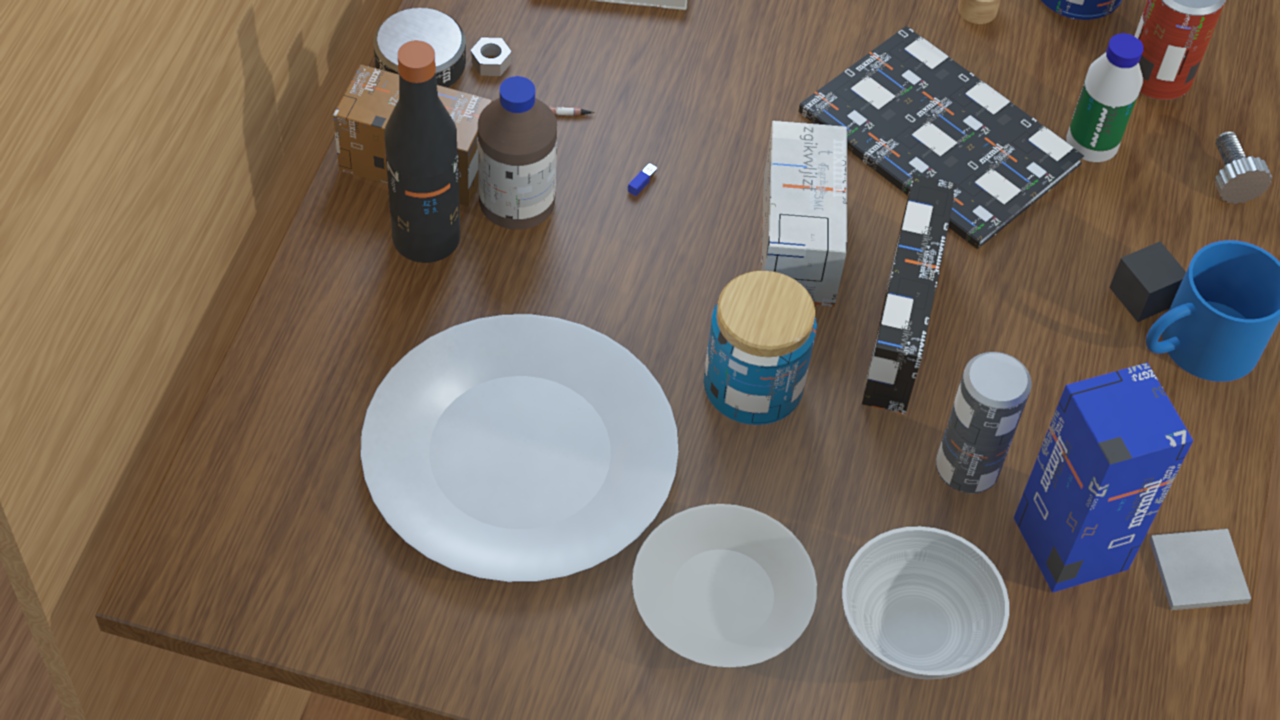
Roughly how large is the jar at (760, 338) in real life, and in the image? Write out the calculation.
Physical size ≈ 13.1 cm
Endpoints: (744, 423), (774, 272)
Size in the image = √((774 − 744)² + (423 − 272)²) = 154 px
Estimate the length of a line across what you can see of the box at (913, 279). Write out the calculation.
Physical size ≈ 20.6 cm
Endpoints: (885, 409), (935, 179)
Size in the image = √((935 − 885)² + (409 − 179)²) = 235 px
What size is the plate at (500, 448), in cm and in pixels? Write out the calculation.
Physical size ≈ 25.7 cm
Endpoints: (361, 448), (677, 448)
Size in the image = 677 − 361 = 316 px
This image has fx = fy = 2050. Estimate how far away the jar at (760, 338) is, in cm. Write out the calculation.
Distance = focal length × physical size ÷ size in the image = 2050 × 13.1 ÷ 154 = 174.4 cm
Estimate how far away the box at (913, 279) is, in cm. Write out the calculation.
Distance = focal length × physical size ÷ size in the image = 2050 × 20.6 ÷ 235 = 179.7 cm
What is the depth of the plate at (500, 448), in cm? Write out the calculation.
Distance = focal length × physical size ÷ size in the image = 2050 × 25.7 ÷ 316 = 166.7 cm
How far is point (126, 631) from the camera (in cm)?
158.7
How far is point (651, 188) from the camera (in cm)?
185.0
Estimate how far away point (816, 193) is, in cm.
175.5
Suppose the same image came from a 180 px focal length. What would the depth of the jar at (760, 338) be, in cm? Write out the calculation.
Distance = focal length × physical size ÷ size in the image = 180 × 13.1 ÷ 154 = 15.3 cm
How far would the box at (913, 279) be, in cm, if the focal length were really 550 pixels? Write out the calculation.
Distance = focal length × physical size ÷ size in the image = 550 × 20.6 ÷ 235 = 48.2 cm
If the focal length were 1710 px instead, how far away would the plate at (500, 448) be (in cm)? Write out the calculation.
Distance = focal length × physical size ÷ size in the image = 1710 × 25.7 ÷ 316 = 139.1 cm
